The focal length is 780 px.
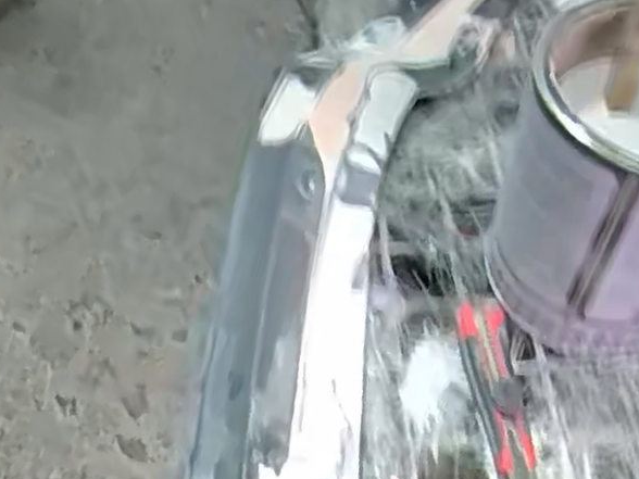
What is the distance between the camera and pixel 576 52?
514 millimetres

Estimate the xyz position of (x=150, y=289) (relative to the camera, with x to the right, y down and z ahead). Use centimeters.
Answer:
(-31.2, 9.3, 148.6)

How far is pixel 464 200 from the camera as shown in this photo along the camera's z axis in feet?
2.219

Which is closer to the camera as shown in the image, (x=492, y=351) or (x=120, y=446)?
(x=492, y=351)

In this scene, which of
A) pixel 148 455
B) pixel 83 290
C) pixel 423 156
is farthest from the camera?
pixel 83 290

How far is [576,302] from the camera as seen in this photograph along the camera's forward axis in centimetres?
52.7

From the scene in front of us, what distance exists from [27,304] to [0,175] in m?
0.333

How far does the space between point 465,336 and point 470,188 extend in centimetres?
16.8

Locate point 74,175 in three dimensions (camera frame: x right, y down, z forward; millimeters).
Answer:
(-502, -132, 1659)

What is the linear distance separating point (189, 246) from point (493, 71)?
0.885 m

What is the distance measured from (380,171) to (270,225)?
0.109 meters

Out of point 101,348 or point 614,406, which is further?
point 101,348

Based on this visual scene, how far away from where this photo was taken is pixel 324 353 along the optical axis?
519 millimetres

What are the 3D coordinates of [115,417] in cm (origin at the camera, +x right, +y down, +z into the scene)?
(-34.4, 30.3, 136.7)

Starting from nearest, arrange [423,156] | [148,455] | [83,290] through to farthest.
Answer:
[423,156] → [148,455] → [83,290]

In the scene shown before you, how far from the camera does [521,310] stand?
0.579m

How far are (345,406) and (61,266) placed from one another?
1159mm

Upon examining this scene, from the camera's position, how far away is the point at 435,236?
0.632 m

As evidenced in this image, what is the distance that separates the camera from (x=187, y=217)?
1564mm

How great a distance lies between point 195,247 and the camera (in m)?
1.526

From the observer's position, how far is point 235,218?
59.2cm

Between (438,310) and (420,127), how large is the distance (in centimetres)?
18.5
